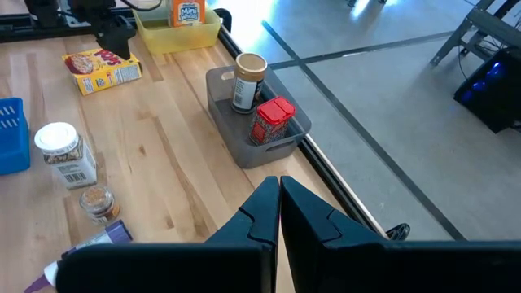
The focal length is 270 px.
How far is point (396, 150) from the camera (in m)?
1.835
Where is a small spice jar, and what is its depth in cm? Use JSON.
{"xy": [98, 203], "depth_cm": 34.4}
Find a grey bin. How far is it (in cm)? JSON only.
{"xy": [252, 155], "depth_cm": 44.5}
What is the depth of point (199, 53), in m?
0.656
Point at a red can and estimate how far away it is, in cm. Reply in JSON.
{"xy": [275, 112], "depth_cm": 46.3}
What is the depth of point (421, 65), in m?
2.606
